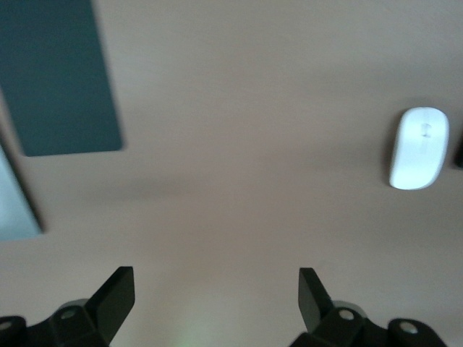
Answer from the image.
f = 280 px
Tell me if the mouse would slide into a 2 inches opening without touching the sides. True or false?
False.
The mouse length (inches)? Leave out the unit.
4
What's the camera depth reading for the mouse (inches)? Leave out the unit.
14
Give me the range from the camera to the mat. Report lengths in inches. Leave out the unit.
15
